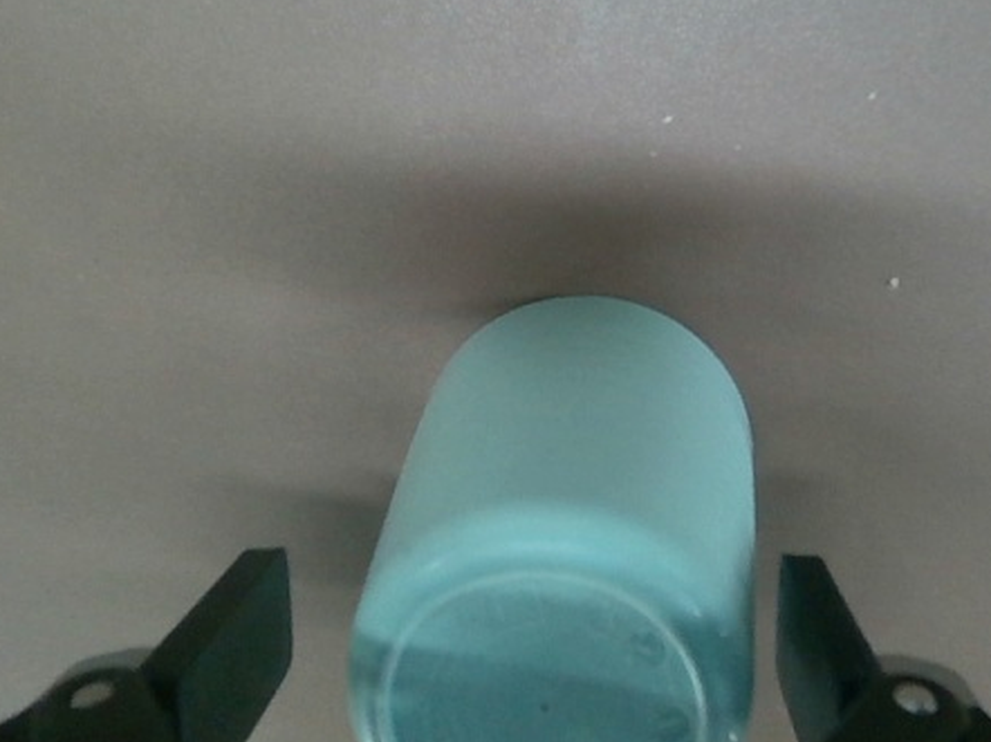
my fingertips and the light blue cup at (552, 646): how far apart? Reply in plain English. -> Measured from the fingertips, the light blue cup at (552, 646) is 54 millimeters away.
